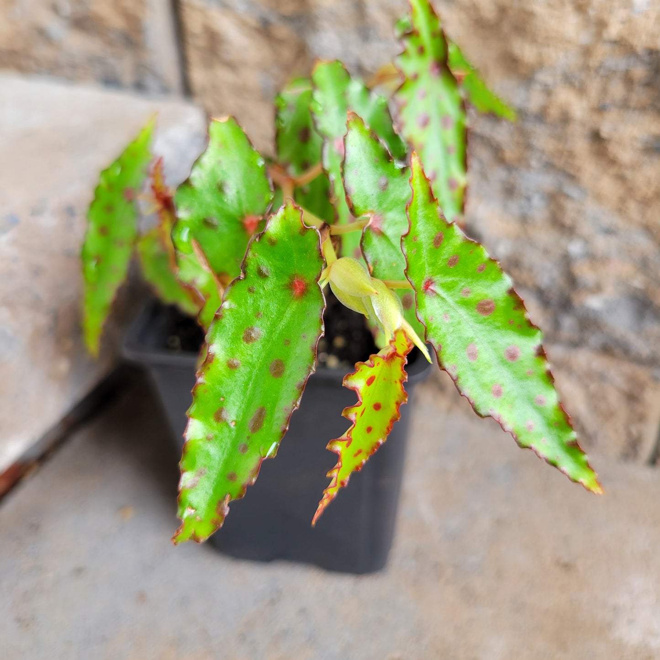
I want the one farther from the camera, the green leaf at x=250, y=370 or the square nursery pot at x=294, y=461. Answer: square nursery pot
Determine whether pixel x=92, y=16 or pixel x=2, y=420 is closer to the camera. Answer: pixel x=2, y=420
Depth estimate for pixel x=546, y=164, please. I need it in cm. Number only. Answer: 28.1
